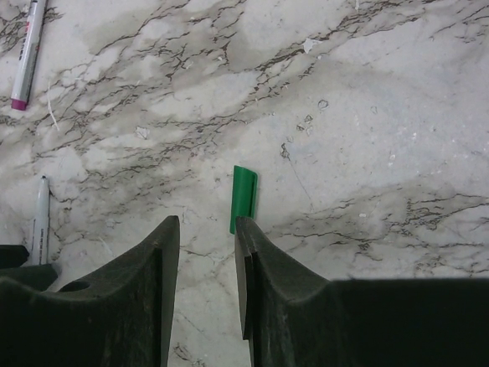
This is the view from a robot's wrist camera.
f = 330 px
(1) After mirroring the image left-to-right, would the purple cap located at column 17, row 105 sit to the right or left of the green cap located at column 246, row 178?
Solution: right
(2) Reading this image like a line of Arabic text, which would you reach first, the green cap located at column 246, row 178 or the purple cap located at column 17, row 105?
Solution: the green cap
